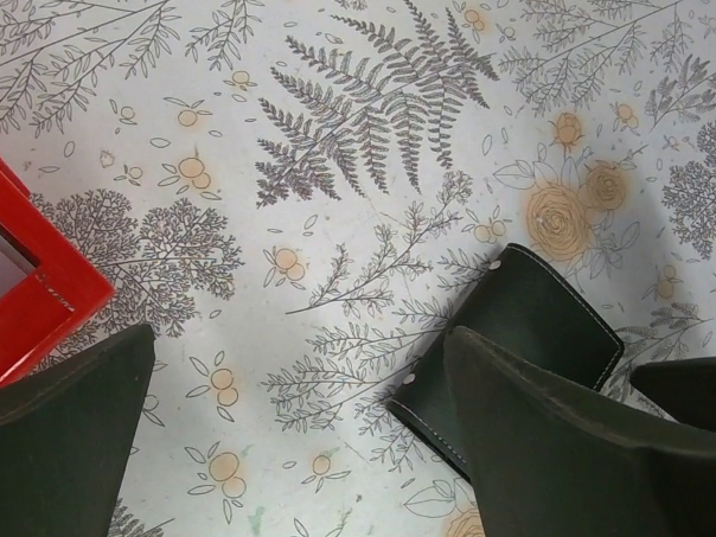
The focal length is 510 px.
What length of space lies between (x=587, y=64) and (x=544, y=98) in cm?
4.1

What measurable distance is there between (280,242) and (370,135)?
0.240 feet

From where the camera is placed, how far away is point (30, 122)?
205 millimetres

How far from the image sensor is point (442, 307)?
25.7 centimetres

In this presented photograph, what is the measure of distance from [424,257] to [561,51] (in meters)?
0.157

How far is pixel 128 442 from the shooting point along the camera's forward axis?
124mm

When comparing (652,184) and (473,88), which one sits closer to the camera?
(473,88)

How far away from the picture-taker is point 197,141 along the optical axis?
0.750ft

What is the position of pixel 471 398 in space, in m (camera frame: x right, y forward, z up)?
(0.028, 0.129, -0.032)

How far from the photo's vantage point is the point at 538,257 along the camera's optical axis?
26.3cm

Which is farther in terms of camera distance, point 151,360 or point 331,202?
point 331,202

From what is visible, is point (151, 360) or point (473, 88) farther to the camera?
point (473, 88)

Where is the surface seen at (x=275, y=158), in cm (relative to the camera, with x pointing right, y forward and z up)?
(-4.0, 24.0, 5.2)

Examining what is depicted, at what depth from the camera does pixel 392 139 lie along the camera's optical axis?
0.863ft

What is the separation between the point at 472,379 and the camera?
12.9 centimetres

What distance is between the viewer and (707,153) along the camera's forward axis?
1.100ft

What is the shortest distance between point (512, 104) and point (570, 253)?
8.8 cm

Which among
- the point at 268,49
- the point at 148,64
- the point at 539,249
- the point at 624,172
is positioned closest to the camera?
the point at 148,64

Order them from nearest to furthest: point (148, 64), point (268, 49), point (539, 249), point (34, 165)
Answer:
1. point (34, 165)
2. point (148, 64)
3. point (268, 49)
4. point (539, 249)

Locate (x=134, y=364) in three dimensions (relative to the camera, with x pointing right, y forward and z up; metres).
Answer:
(-0.058, 0.127, -0.025)

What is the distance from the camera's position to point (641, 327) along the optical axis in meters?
0.296

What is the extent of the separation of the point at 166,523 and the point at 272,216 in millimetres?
138

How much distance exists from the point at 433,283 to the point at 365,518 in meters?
0.113
